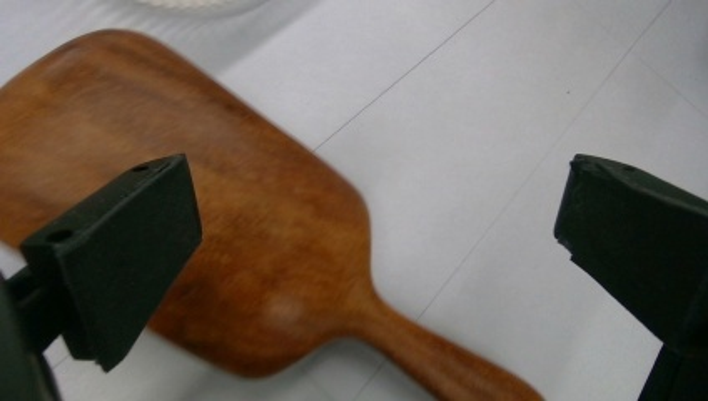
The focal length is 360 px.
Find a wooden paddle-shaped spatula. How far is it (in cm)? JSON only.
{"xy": [111, 106], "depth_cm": 11.3}
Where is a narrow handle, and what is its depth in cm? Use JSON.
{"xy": [456, 373], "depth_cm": 14.4}
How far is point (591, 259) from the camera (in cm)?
8.2
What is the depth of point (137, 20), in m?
0.184
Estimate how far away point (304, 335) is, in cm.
12.4
